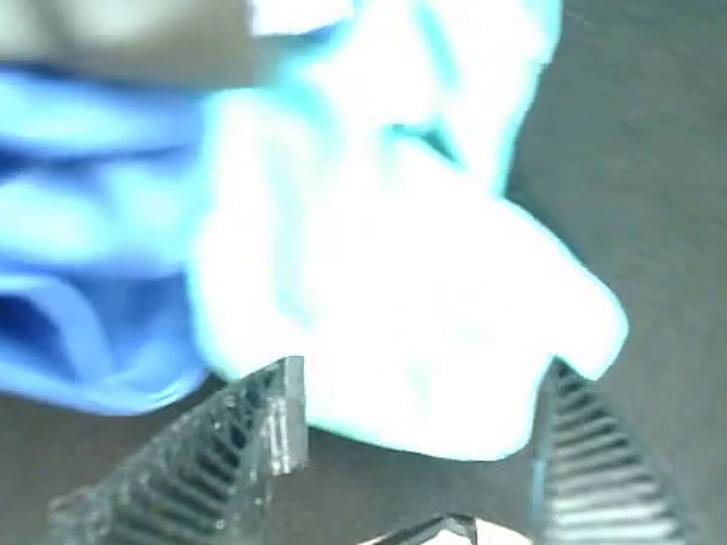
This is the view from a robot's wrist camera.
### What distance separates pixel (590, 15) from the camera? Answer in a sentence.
Seen from the camera, pixel (590, 15) lies at a depth of 18.7 cm.

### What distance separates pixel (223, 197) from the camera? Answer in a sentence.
Seen from the camera, pixel (223, 197) lies at a depth of 15.4 cm.

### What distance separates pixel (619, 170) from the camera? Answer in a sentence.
Seen from the camera, pixel (619, 170) lies at a depth of 19.6 cm.

